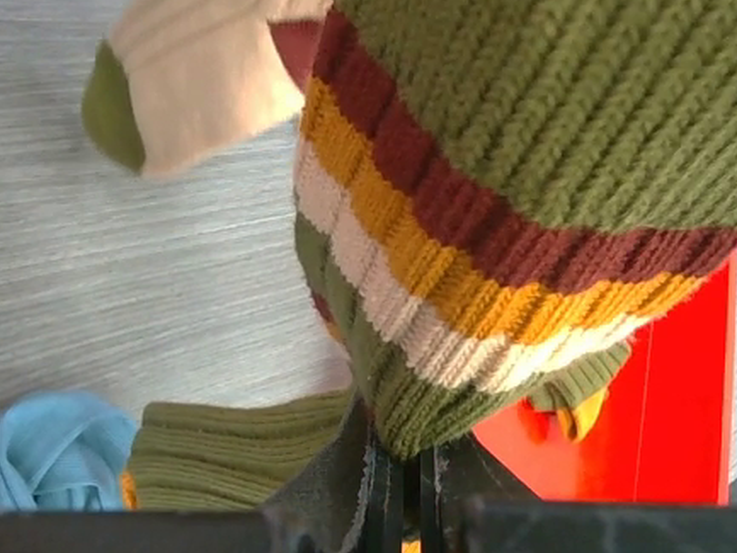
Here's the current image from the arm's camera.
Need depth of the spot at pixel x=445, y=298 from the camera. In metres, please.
0.081 m
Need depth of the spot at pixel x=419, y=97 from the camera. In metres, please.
0.075 m
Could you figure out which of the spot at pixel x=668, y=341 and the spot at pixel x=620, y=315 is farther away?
the spot at pixel x=668, y=341
